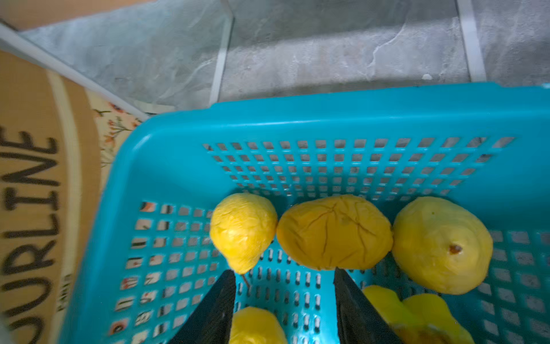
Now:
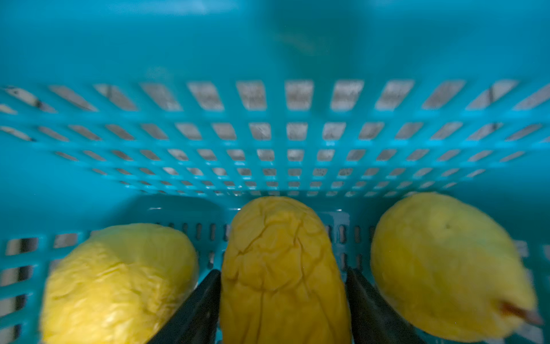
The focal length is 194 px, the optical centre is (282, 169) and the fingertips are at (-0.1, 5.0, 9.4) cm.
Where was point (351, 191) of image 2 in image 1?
[375, 195]
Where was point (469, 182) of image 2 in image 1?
[456, 189]
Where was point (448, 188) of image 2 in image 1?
[445, 194]
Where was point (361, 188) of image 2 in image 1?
[382, 193]
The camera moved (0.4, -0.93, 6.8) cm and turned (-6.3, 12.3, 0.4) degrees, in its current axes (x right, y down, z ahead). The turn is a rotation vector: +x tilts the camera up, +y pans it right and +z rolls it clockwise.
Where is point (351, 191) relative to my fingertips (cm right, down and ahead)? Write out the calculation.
Same point in image 1: (375, 195)
Lens distortion: small
Without the rotation = (375, 195) rotated by (6.3, -12.3, -0.4) degrees = (327, 172)
Shift in x = 327 - 351 = -24 px
Pixels from centre = 327 - 282 = 45 px
Depth = (focal length × move right - pixels from centre × move ahead) / shift = (194 × 0.4 - 45 × 6.8) / (-24) = (77.6 - 306) / (-24) = -228.4 / (-24) = 9.5 cm
Right of the camera = (x - centre x) × depth / focal length = (351 - 282) × 9.5 / 194 = 3.4 cm
Down from the camera = (y - centre y) × depth / focal length = (191 - 169) × 9.5 / 194 = 1.1 cm
From the fingertips = (right, down, depth) - fingertips = (3.4, 1.1, 9.5) - (-0.1, 5.0, 9.4) = (3.5, -3.9, 0.1) cm
Between the fingers? no
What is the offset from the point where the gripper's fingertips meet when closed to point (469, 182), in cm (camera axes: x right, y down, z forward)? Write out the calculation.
Same point in image 1: (456, 189)
Lens distortion: small
Without the rotation = (456, 189) rotated by (6.3, -12.3, -0.4) degrees = (392, 165)
Shift in x = 392 - 469 = -77 px
Pixels from centre = 392 - 282 = 110 px
Depth = (focal length × move right - pixels from centre × move ahead) / shift = (194 × 0.4 - 110 × 6.8) / (-77) = (77.6 - 748) / (-77) = -670.4 / (-77) = 8.7 cm
Right of the camera = (x - centre x) × depth / focal length = (469 - 282) × 8.7 / 194 = 8.4 cm
Down from the camera = (y - centre y) × depth / focal length = (182 - 169) × 8.7 / 194 = 0.6 cm
From the fingertips = (right, down, depth) - fingertips = (8.4, 0.6, 8.7) - (-0.1, 5.0, 9.4) = (8.5, -4.4, -0.7) cm
Between the fingers? no
